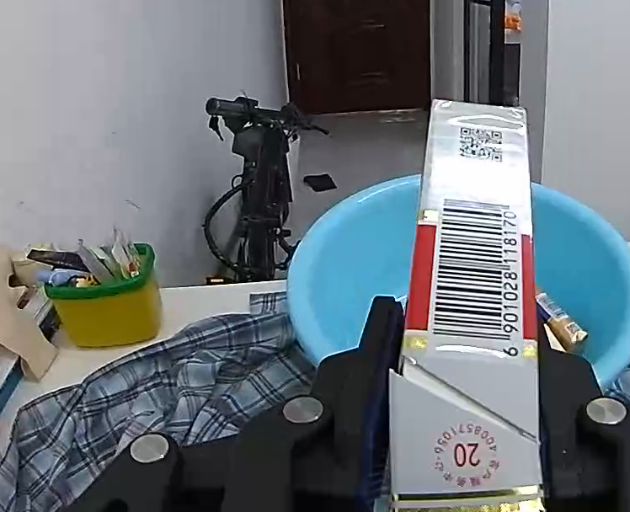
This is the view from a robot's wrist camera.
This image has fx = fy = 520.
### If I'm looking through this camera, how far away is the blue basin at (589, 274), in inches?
17.2

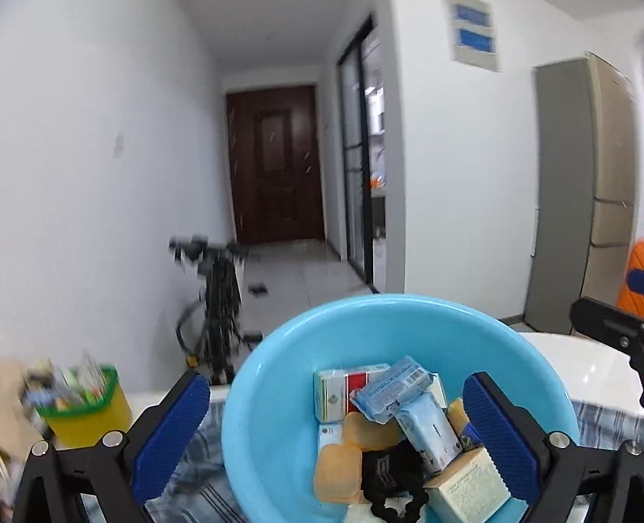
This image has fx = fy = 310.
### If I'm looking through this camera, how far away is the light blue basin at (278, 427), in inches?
9.8

